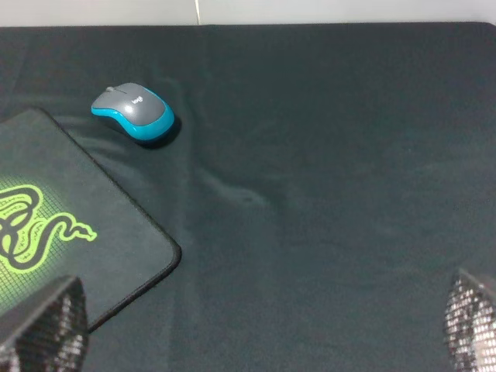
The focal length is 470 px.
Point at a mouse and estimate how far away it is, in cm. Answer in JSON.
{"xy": [132, 111], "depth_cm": 46.4}
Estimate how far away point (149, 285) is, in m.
0.385
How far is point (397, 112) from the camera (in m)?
0.508
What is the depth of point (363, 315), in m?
0.361
